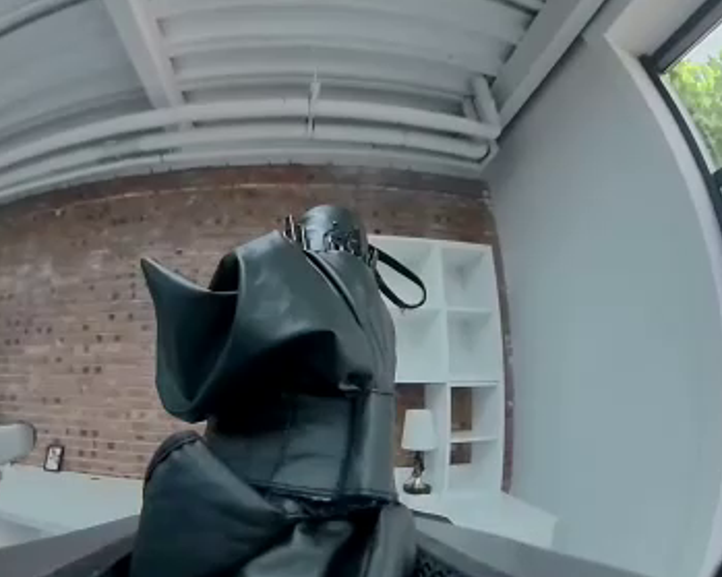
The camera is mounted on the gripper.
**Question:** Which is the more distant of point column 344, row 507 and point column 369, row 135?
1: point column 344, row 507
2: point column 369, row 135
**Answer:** 2

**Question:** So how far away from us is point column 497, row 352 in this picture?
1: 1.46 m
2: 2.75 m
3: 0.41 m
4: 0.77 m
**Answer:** 1

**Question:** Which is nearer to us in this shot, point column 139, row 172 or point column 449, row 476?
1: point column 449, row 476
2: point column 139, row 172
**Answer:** 1

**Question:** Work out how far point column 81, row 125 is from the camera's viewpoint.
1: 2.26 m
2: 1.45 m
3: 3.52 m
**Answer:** 2

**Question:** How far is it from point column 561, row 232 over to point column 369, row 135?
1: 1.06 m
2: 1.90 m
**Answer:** 1

